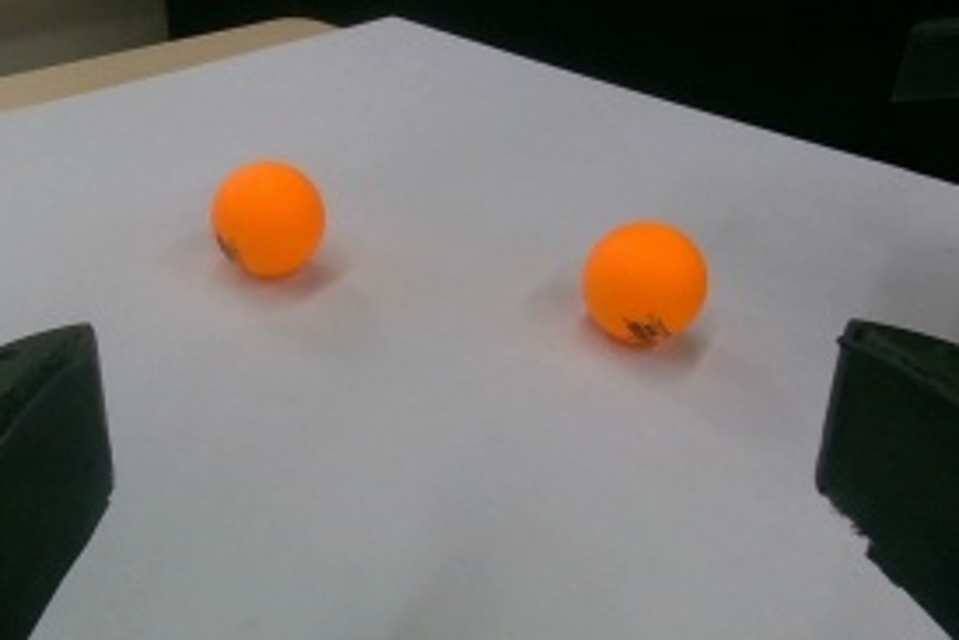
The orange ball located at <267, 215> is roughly 3.8 centimetres across.
